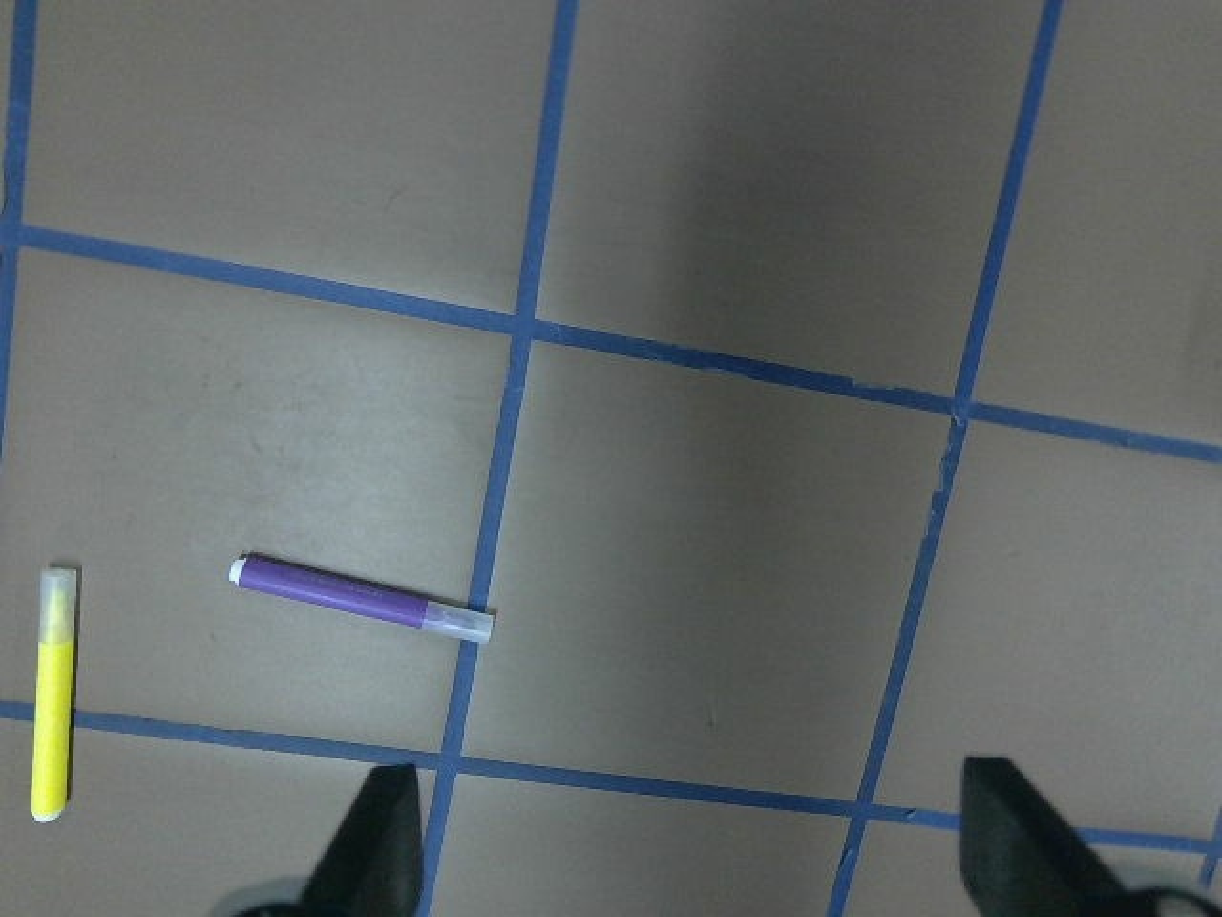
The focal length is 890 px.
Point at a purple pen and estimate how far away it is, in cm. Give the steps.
Position in the image: (291, 581)
Opposite edges: (232, 567), (490, 629)
Span in the image = sqrt((490 - 232)^2 + (629 - 567)^2) = 265 px
Physical span: about 13.4 cm
Depth = focal length * physical span / span in the image = 890 * 13.4 / 265 = 45.0 cm
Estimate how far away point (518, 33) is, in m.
0.425
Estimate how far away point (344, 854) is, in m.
0.116
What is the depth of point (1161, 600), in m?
0.520
